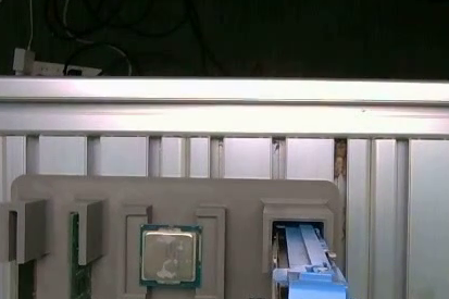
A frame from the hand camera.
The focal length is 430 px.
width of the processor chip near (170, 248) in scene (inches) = 1.4
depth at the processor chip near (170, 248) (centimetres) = 25.6
